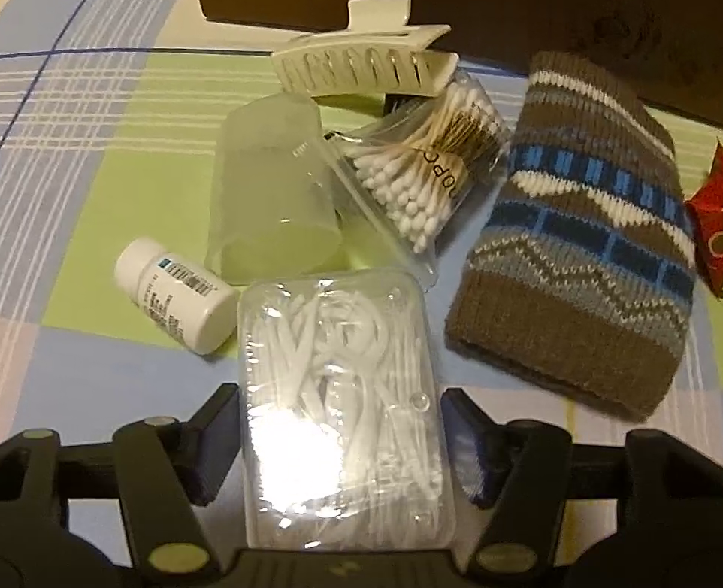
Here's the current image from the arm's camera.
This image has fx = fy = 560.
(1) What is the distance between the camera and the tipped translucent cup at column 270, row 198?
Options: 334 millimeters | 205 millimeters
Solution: 205 millimeters
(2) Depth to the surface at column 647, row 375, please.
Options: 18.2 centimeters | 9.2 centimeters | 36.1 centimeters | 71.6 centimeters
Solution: 18.2 centimeters
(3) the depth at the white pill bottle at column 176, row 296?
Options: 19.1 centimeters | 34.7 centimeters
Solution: 19.1 centimeters
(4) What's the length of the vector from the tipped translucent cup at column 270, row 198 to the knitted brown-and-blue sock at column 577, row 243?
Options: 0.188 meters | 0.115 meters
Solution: 0.115 meters
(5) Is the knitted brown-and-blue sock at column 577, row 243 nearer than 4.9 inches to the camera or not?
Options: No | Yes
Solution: No
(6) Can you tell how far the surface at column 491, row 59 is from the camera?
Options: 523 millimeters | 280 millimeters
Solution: 280 millimeters
